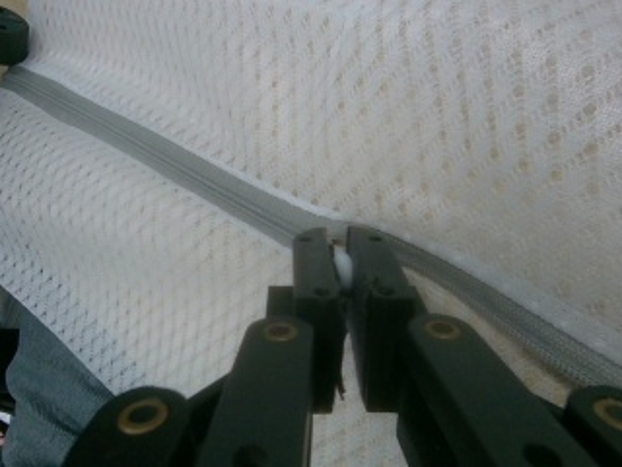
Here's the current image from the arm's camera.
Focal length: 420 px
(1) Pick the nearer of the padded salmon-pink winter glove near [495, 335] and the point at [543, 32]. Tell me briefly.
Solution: No padded salmon-pink winter glove in view, so I can't say.
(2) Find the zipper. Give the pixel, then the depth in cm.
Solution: [179, 176], 17.7 centimeters
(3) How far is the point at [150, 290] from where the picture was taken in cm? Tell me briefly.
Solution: Its depth is about 17.7 centimeters.
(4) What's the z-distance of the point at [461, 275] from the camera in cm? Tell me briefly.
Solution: Maybe 11.3 centimeters.
